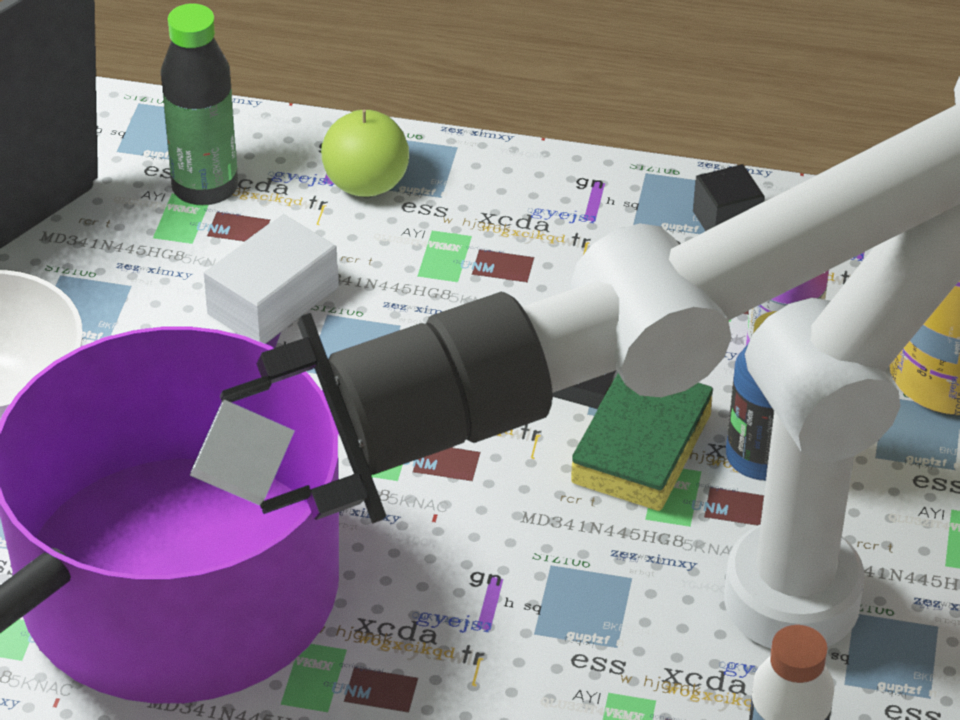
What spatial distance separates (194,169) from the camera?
6.139ft

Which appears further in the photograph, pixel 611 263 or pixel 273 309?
pixel 273 309

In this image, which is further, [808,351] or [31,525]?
[31,525]

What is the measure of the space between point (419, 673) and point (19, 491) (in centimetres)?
26.3

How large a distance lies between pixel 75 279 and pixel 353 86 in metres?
1.186

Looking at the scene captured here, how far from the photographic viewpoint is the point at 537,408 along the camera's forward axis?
4.548ft

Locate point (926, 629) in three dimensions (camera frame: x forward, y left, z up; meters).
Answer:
(1.632, -0.267, -0.161)

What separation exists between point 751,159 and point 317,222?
1111 mm

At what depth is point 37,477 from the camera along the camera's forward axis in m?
1.654

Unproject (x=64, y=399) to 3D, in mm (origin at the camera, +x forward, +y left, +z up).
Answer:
(1645, 250, -24)

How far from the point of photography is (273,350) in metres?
1.372

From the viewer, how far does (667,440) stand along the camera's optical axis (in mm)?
1705

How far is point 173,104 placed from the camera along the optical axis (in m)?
1.836

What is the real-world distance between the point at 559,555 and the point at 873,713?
216 millimetres

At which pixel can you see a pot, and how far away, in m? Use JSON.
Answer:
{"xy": [146, 514], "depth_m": 1.687}

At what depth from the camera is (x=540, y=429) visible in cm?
174.6

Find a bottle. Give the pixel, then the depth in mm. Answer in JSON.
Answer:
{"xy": [198, 110], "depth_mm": 1834}

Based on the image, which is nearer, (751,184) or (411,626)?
(411,626)

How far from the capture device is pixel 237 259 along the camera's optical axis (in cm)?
179.7
